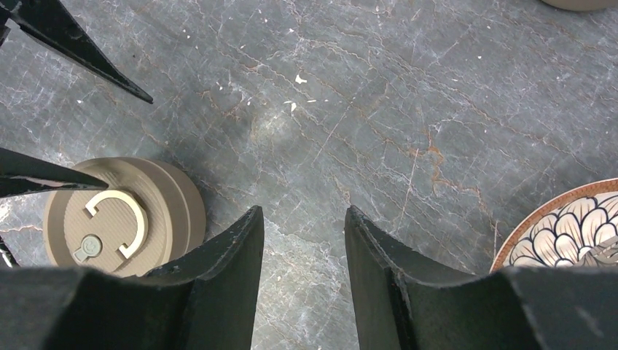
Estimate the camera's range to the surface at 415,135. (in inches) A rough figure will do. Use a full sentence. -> In camera coordinates, the surface at 415,135 has a depth of 11 inches.
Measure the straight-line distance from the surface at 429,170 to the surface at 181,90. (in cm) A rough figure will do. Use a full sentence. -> Measured in 3D, the distance from the surface at 429,170 to the surface at 181,90 is 24 centimetres.
